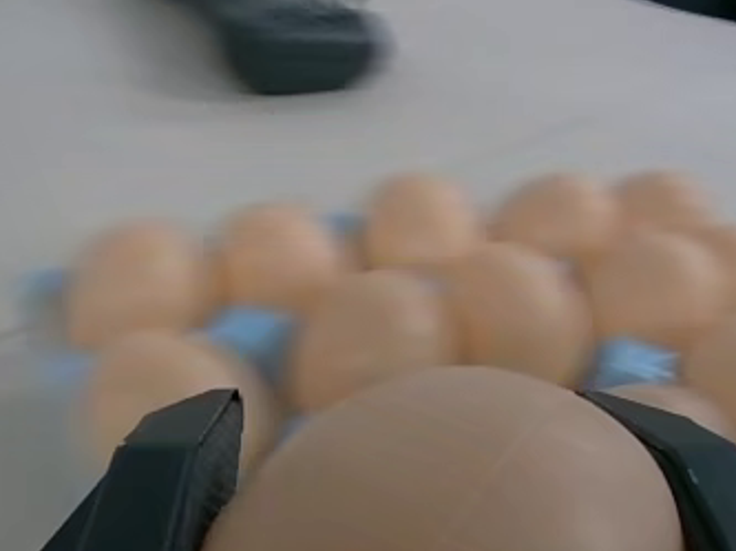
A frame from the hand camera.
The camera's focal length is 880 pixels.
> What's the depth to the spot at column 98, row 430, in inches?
Around 7 in.
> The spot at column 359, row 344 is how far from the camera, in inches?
Estimated at 8 in.
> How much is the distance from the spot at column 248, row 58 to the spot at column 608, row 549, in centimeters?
Around 40 cm, point to point.
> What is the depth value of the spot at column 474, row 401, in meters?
Roughly 0.07 m from the viewpoint.
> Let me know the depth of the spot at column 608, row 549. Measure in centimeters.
I'd say 7 cm.
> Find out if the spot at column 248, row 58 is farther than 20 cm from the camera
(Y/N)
Y
